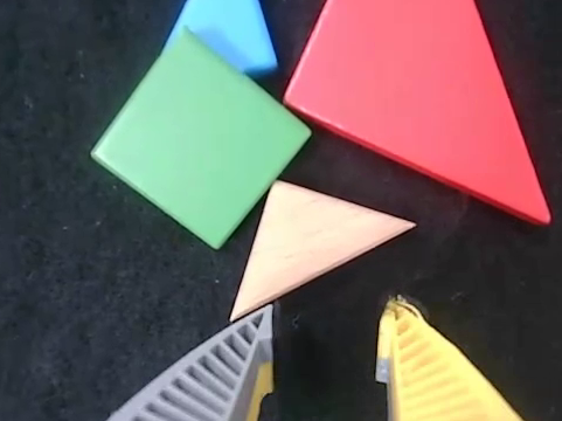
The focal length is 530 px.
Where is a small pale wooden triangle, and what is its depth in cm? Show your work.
Position in the image: (313, 242)
Edge pixels: (276, 181), (323, 273)
Size in pixels = sqrt((323 - 276)^2 + (273 - 181)^2) = 103 px
True size ≈ 2.4 cm
Depth = focal length * true size / size in pixels = 530 * 2.4 / 103 = 12.3 cm
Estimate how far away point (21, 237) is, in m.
0.13
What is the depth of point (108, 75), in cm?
13.0
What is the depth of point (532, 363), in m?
0.13
